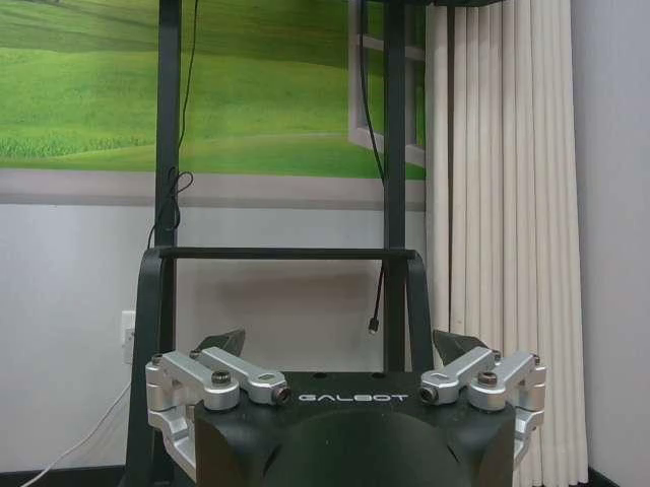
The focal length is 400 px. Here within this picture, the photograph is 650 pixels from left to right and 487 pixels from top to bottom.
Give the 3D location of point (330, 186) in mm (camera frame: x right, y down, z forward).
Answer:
(28, -159, 1031)

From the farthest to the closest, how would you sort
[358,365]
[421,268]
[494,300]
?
[358,365]
[494,300]
[421,268]

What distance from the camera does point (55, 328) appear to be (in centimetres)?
94.3

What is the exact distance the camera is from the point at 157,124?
0.848m

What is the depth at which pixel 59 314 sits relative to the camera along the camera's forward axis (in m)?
0.944

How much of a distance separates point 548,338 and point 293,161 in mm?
755

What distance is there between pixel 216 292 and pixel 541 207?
817 mm

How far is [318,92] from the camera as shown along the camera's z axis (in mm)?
1030

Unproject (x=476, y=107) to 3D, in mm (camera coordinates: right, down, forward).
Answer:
(372, -334, 938)

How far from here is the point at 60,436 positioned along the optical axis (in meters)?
0.940

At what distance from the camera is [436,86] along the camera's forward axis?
94.7 centimetres

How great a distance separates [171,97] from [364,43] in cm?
52.6

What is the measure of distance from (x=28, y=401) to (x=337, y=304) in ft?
2.522

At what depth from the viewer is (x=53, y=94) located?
0.947 m

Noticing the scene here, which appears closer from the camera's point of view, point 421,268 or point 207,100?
point 421,268

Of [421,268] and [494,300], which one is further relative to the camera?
[494,300]

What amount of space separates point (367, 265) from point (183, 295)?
1.537ft

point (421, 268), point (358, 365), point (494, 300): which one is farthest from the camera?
point (358, 365)

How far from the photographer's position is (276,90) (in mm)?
1016

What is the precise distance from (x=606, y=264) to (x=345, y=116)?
0.725 m

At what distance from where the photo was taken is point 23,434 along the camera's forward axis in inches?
36.64

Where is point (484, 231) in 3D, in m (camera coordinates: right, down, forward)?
(0.385, -0.037, 0.925)

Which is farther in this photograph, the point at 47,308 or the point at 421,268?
the point at 47,308
